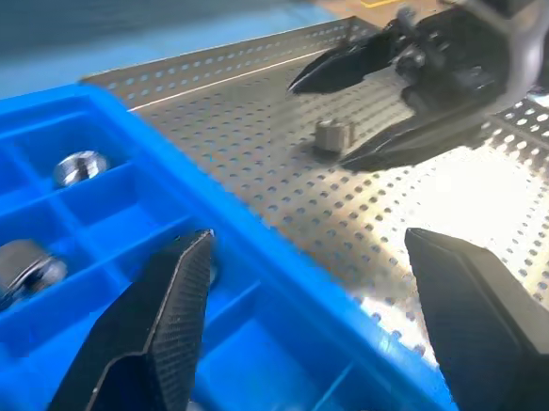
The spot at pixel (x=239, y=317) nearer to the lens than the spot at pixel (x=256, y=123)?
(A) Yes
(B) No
A
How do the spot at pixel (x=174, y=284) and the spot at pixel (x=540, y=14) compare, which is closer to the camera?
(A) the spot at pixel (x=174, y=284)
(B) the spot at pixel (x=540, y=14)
A
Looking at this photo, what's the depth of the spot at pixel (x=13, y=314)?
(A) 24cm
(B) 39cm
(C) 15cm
C
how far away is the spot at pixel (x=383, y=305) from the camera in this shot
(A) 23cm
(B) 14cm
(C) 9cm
A
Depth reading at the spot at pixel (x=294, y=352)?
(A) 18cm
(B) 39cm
A
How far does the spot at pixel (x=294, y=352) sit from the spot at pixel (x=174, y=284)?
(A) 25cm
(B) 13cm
B
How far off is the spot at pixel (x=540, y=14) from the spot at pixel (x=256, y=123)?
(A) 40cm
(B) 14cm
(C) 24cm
C
